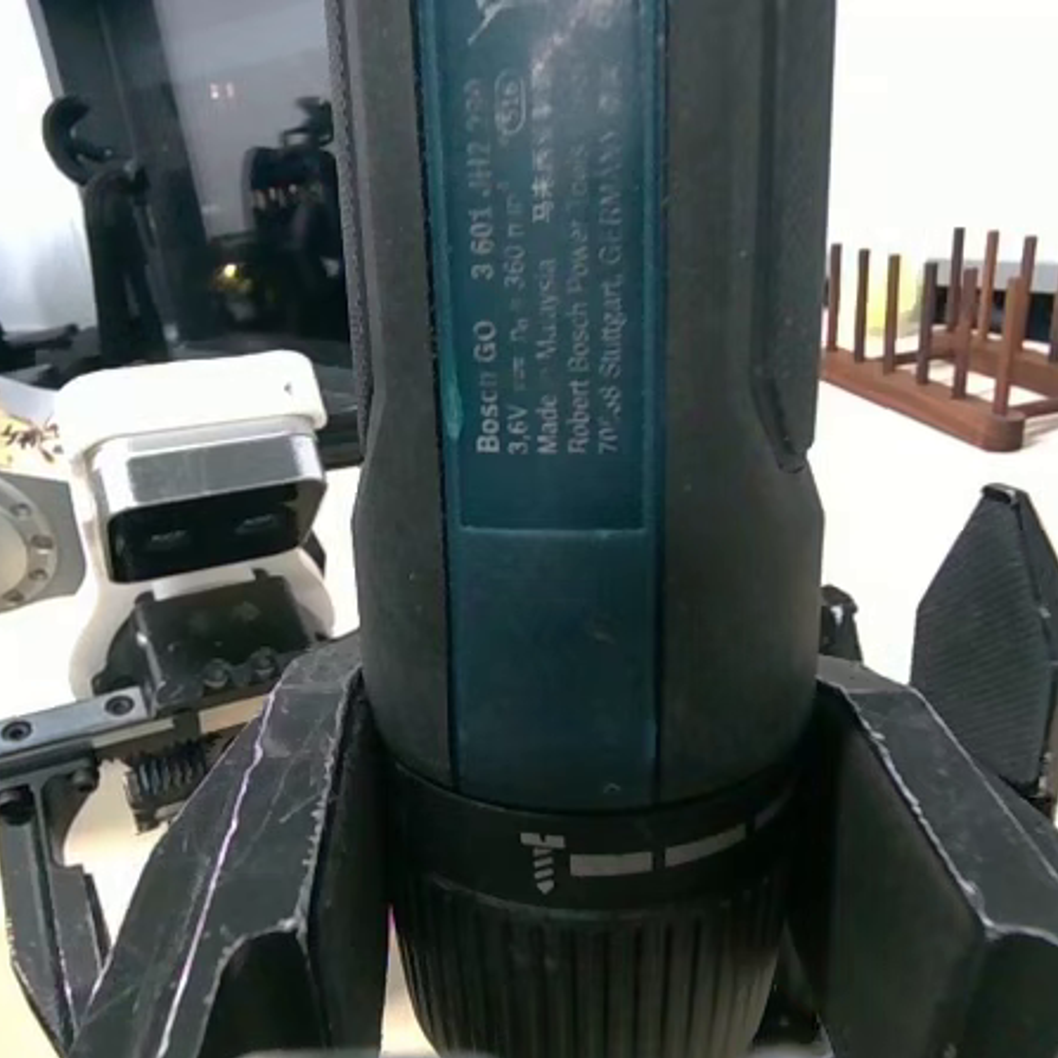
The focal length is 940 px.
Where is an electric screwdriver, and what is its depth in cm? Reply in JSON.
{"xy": [585, 178], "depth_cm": 5.9}
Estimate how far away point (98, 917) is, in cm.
16.1
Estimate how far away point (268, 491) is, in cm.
17.2
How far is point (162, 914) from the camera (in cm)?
5.9
